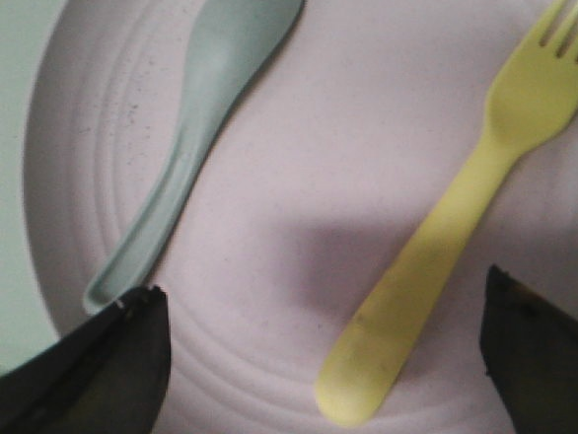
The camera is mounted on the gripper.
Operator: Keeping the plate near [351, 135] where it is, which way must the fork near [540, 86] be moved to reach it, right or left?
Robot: left
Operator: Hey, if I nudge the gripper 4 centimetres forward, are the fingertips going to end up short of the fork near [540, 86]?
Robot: yes
